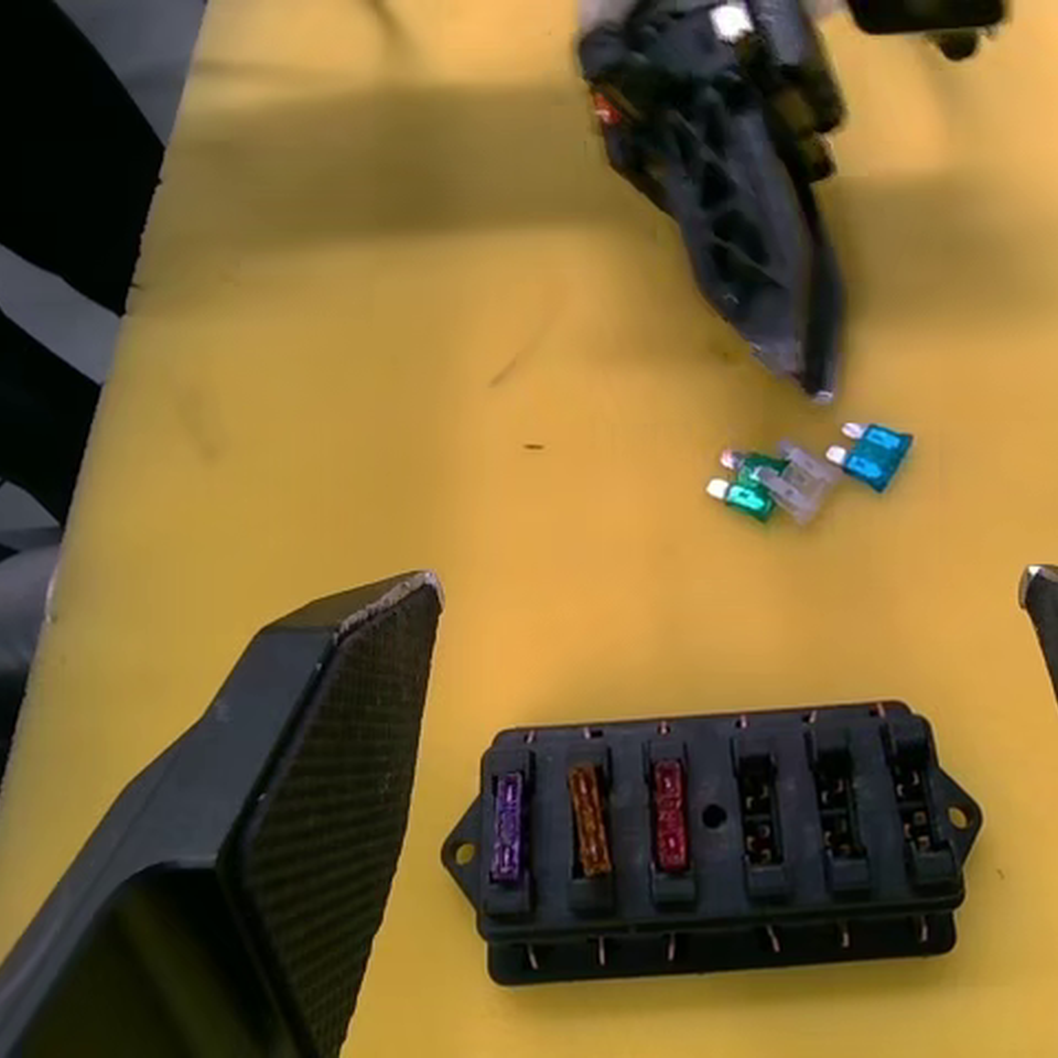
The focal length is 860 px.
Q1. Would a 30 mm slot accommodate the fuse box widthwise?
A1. No.

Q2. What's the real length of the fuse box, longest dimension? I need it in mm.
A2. 112

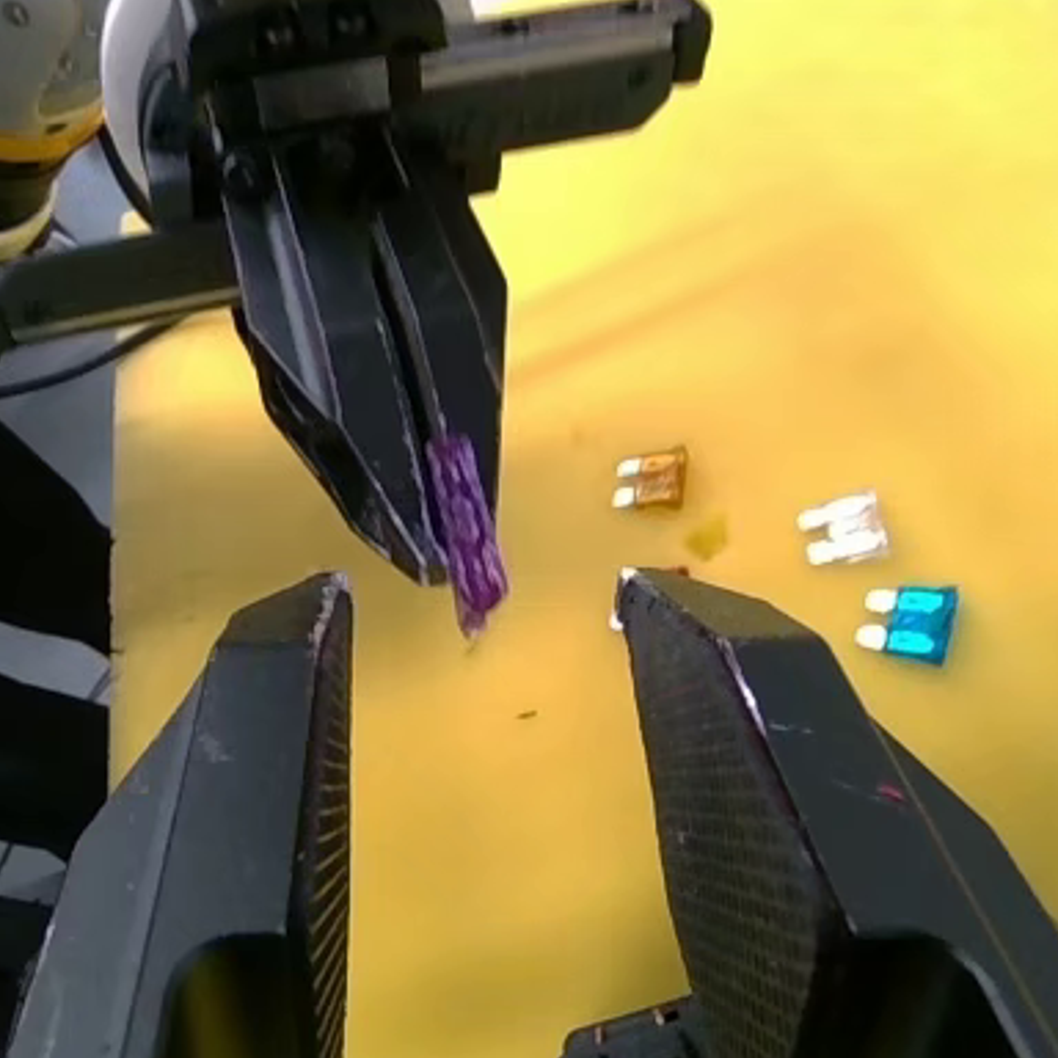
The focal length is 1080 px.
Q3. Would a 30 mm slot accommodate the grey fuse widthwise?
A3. Yes.

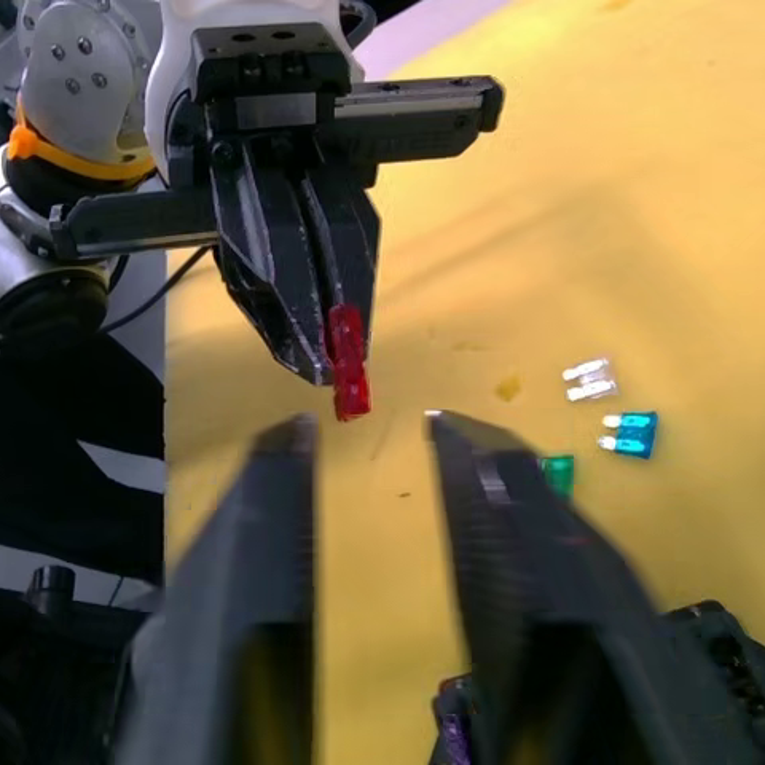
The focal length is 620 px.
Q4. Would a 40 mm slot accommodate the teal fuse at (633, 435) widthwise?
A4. Yes.

